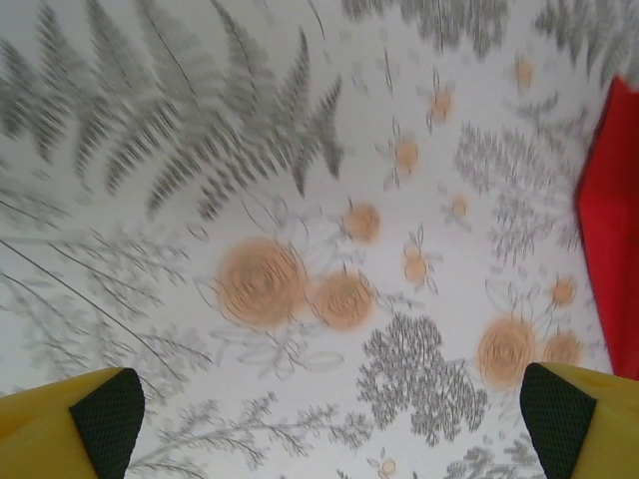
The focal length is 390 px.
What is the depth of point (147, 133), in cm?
16.4
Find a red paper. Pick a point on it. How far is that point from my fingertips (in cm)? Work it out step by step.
Where the fingertips would meet: at (330, 382), depth ≈ 9.4 cm
Red paper: at (609, 195), depth ≈ 23.9 cm
Forward = object depth − fingertip depth = 23.9 − 9.4 = 14.5 cm
Right of the fingertips ≈ 17.6 cm
Down from the fingertips ≈ -6.2 cm
Distance = √(forward² + right² + down²) = √(14.5² + 17.6² + (-6.2)²) = 23.6 cm
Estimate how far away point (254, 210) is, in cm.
17.7
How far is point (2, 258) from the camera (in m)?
0.148
